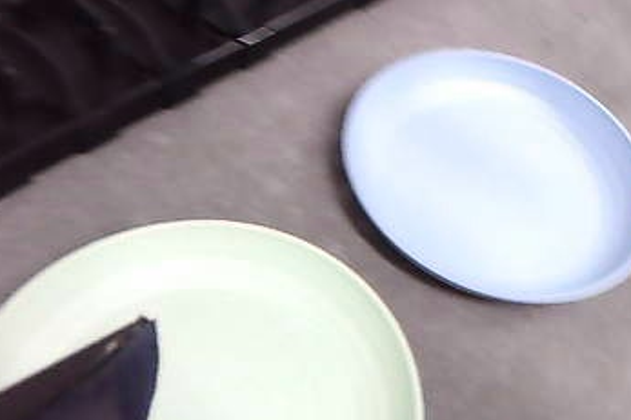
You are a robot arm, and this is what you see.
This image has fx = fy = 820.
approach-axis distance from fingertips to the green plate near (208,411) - 0.218 m.
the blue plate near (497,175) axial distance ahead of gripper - 0.393 m.
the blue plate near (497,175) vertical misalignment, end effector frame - 0.116 m down.
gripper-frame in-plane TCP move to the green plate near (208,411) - 0.108 m to the left and 0.168 m down.
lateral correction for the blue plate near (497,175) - Right.
